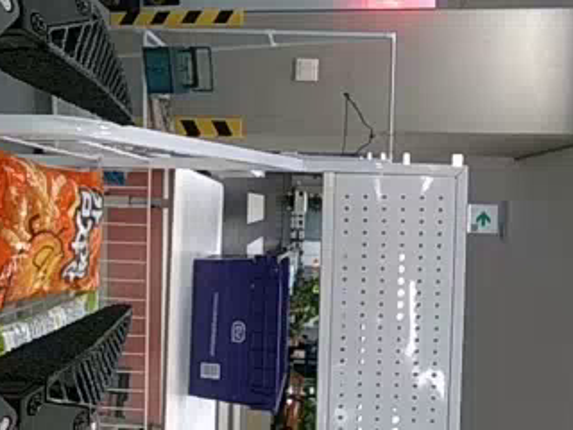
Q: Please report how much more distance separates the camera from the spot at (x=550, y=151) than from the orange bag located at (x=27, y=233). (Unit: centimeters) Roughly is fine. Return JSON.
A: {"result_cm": 210}
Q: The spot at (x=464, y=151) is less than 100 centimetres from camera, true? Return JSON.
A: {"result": false}
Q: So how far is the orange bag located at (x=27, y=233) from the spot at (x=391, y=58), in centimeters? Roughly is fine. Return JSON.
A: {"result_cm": 216}
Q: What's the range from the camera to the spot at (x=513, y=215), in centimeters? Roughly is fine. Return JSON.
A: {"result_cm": 285}
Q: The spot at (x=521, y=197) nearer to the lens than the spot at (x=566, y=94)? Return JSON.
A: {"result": false}
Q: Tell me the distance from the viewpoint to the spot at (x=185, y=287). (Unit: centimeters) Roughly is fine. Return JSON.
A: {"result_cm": 139}
